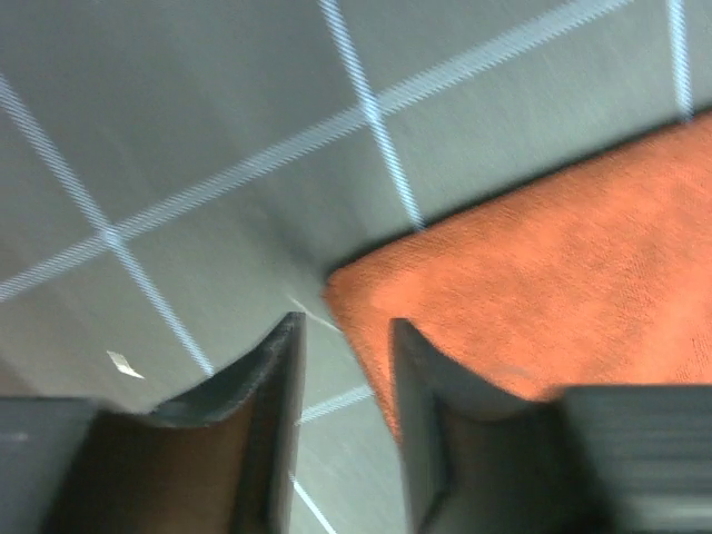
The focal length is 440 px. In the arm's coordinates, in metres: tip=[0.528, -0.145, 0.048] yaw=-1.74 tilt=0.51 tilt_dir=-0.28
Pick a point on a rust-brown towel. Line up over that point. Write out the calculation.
Rust-brown towel: pixel (572, 280)
Where the gripper would land: (343, 290)
Gap right in the image ≈ 0.095 m
Gap up in the image ≈ 0.002 m
Image right, in the arm's axes = (cos(yaw), sin(yaw)) = (cos(-1.74), sin(-1.74)) = (-0.168, -0.986)
Image up, in the arm's axes = (-sin(yaw), cos(yaw)) = (0.986, -0.168)
Move = gap right * image right + gap up * image up = 0.095 * (-0.168, -0.986) + 0.002 * (0.986, -0.168) = (-0.014, -0.094) m
Goal = tip + move = (0.528, -0.145) + (-0.014, -0.094) = (0.514, -0.239) m
Distance to move = sqrt((-0.014)^2 + (-0.094)^2) = 0.095 m
Already lined up (within 0.02 m)? 0.095 >= 0.02, so no
